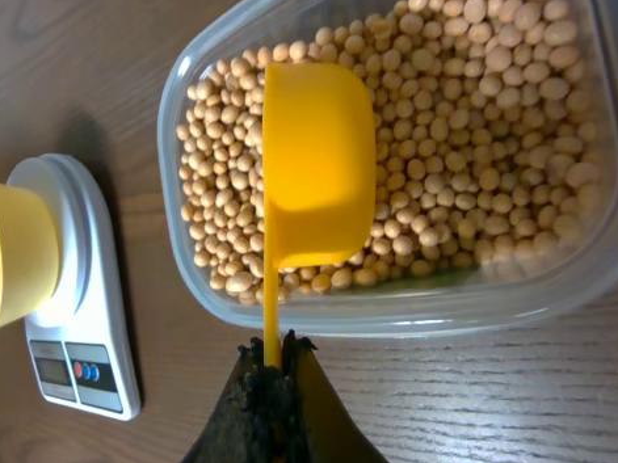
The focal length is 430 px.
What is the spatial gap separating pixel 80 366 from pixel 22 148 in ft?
0.788

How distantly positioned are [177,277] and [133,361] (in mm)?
91

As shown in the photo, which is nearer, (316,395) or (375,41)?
(316,395)

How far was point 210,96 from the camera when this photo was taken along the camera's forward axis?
0.168m

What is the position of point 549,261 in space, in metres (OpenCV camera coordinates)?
(0.063, 0.008, 0.120)

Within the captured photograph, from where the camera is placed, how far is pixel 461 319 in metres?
0.118

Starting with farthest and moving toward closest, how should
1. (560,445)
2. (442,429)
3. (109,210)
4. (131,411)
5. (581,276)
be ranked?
(109,210) → (131,411) → (442,429) → (560,445) → (581,276)

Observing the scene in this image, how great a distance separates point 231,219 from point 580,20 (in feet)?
0.409

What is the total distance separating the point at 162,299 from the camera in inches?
11.71

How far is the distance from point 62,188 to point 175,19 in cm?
14.8

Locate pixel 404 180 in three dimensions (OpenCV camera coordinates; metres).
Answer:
(0.032, -0.018, 0.150)

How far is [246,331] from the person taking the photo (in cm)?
25.5

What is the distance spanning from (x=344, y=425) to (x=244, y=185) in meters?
0.115

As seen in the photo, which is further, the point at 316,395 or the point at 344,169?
the point at 344,169

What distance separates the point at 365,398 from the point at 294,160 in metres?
0.147

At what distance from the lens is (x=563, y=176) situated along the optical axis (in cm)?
13.0

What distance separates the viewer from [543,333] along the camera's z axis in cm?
17.2

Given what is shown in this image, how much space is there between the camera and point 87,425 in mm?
369

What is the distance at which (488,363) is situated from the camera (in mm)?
183

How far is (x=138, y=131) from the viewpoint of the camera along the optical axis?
302 mm

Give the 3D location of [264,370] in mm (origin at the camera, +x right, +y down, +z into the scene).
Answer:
(-9, 28, 85)

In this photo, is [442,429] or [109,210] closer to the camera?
[442,429]

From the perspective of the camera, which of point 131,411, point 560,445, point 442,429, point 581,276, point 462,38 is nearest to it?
point 581,276
